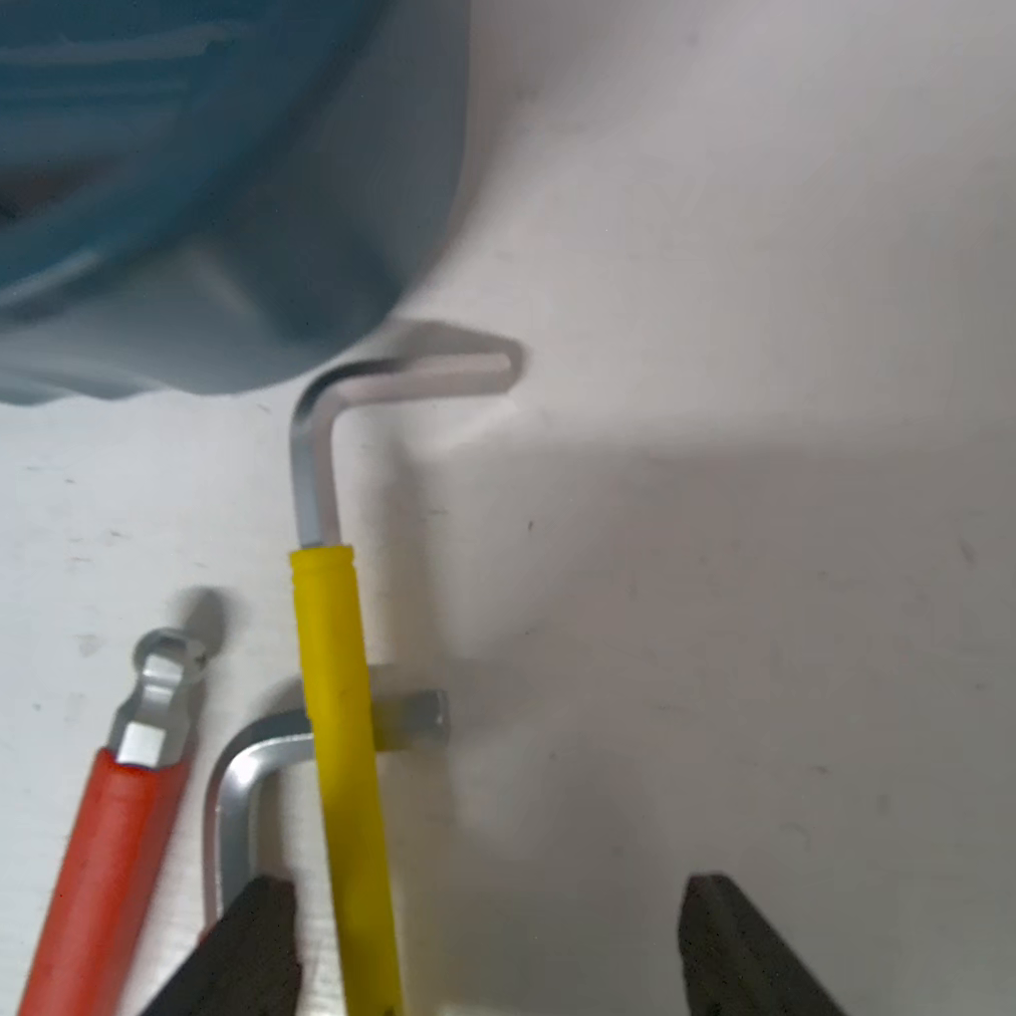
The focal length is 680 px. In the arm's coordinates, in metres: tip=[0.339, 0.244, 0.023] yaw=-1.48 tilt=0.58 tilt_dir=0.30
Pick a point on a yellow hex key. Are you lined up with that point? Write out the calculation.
Yellow hex key: at (370, 382)
Spot straight below the gripper: (498, 870)
Gap right in the picture ≈ -0.022 m
Gap up in the picture ≈ 0.075 m
Picture right, in the arm's axes = (cos(yaw), sin(yaw)) = (cos(-1.48), sin(-1.48)) = (0.091, -0.996)
Picture up, in the arm's axes = (-sin(yaw), cos(yaw)) = (0.996, 0.091)
Move = gap right · picture right + gap up · picture up = -0.022 · (0.091, -0.996) + 0.075 · (0.996, 0.091) = (0.073, 0.029) m
Goal = tip + move = (0.339, 0.244) + (0.073, 0.029) = (0.412, 0.273) m
Length of the move = √(0.073² + 0.029²) = 0.079 m
Lined up (within 0.02 m)? 0.079 ≥ 0.02, so no
